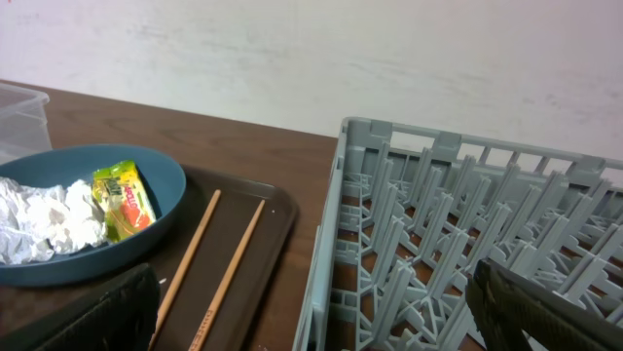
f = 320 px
What is the position of the snack wrapper relative to the gripper's fingertip point, as x, y, z in inches with camera axes x right, y down, z forward?
-8.2, -0.5, 9.9
